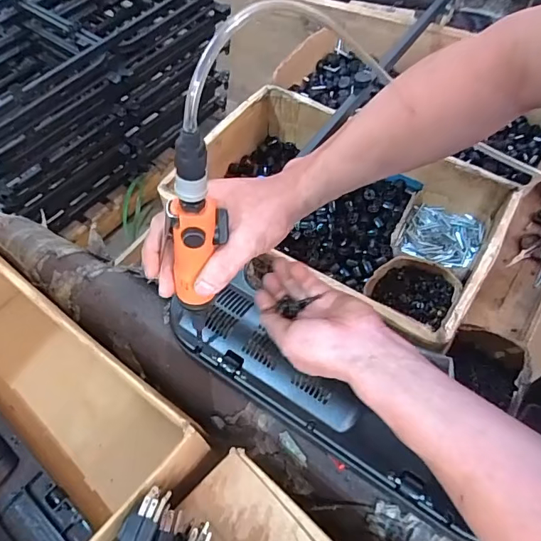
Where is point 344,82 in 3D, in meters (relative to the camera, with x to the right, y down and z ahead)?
(0.175, -0.446, 1.082)

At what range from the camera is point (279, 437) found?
1.788 feet

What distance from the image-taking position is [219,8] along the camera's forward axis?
5.654ft

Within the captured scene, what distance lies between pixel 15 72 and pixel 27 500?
5.473ft

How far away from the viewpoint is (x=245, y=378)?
534 millimetres

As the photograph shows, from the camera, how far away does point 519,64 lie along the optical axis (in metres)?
0.39

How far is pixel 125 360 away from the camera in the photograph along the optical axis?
2.037 feet

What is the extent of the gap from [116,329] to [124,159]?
1280mm

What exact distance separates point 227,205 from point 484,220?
0.61m

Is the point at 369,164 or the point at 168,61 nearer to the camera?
the point at 369,164

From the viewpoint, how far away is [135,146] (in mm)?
1681

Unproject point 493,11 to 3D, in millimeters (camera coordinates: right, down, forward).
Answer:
(501, -580, 1026)

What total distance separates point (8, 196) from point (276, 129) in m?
0.95

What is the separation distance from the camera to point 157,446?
70.1 centimetres

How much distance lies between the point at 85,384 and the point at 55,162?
1.04 meters

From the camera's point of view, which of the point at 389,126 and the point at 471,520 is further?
the point at 389,126

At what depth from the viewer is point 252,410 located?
56.3 cm

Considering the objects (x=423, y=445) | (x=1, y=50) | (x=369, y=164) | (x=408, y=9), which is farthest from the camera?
(x=1, y=50)

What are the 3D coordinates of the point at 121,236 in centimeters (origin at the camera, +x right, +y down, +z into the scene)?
(-60.0, -13.8, 184.4)

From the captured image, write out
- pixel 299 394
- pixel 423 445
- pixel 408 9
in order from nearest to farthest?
pixel 423 445 → pixel 299 394 → pixel 408 9

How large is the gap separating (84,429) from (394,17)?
1.07 metres

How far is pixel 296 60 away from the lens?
1087 mm

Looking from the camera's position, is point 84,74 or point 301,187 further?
point 84,74
